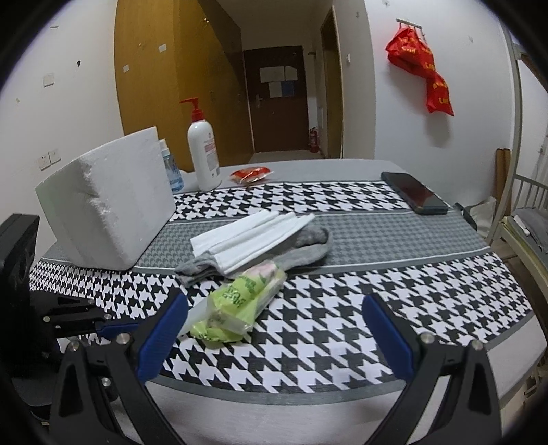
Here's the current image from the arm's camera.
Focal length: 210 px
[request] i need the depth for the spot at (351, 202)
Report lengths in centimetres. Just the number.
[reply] 32.3
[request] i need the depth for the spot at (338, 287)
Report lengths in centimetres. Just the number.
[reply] 18.7
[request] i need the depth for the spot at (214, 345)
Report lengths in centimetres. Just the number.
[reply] 14.8
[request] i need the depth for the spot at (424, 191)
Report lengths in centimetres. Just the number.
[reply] 31.3
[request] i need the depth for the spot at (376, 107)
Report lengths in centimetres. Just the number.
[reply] 100.0
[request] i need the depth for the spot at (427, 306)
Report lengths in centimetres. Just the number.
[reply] 14.9
